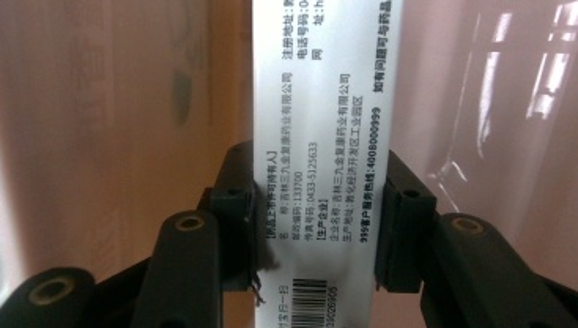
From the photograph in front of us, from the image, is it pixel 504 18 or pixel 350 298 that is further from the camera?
pixel 504 18

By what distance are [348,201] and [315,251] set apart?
0.015m

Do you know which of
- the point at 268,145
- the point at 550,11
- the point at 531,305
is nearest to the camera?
the point at 531,305

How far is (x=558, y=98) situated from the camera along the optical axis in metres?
0.153

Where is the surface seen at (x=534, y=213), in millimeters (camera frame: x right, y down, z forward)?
(120, 24, 172)

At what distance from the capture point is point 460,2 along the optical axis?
5.64 inches

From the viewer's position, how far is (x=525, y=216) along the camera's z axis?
0.568 feet

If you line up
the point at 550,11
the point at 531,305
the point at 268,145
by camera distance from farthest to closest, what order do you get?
the point at 550,11 → the point at 268,145 → the point at 531,305

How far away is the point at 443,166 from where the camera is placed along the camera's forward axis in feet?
0.552

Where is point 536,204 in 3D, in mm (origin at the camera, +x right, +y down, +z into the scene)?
(119, 19, 171)

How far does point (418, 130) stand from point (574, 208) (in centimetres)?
8.5

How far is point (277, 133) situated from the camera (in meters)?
0.077

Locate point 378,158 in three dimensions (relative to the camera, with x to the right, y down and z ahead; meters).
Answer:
(0.020, -0.001, 0.079)

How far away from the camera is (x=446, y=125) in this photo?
0.161 m

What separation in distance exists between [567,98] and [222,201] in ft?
0.525

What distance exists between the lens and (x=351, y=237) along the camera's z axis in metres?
0.084

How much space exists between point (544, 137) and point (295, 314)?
14.2 centimetres

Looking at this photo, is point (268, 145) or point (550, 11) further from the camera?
point (550, 11)

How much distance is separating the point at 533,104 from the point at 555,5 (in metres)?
0.040

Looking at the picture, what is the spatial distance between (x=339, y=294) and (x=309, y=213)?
0.024 m

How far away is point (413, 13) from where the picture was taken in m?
0.147

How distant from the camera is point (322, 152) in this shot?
7.8 centimetres
